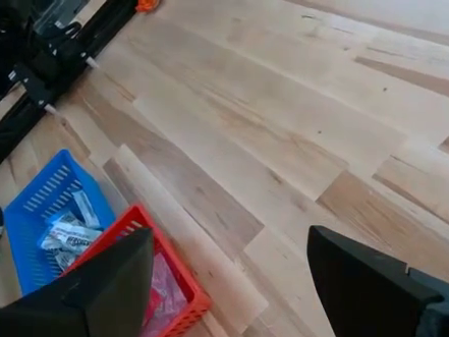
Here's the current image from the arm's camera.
<question>left/right distance from the fingertips to the blue basket located at (62, 178)
1. right: 19.0 centimetres
2. left: 19.0 centimetres</question>
<answer>2. left: 19.0 centimetres</answer>
